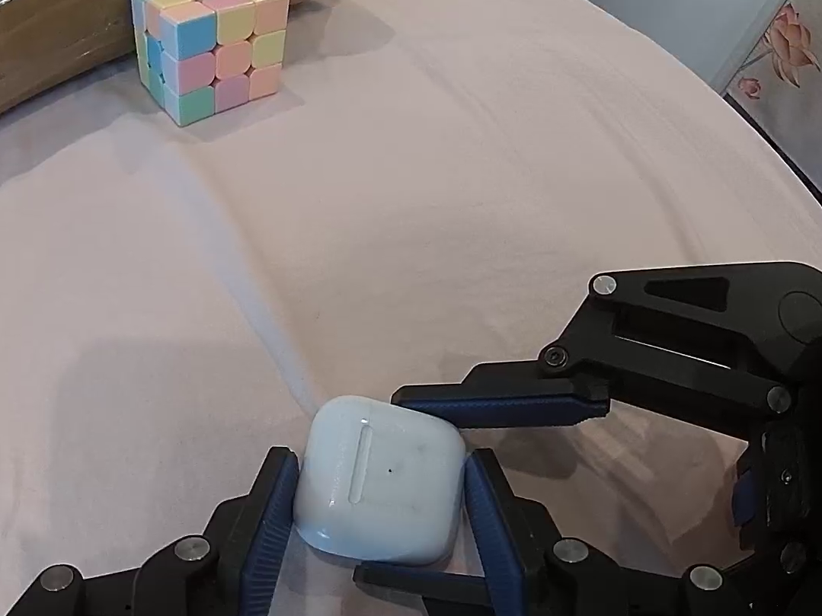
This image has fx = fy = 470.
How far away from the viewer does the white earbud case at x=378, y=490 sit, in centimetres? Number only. 11.2
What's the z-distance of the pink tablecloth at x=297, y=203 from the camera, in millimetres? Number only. 184
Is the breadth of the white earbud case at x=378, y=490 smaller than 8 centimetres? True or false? True
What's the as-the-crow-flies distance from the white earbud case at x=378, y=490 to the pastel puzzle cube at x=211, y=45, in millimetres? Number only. 185
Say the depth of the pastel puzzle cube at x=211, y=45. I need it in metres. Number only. 0.165
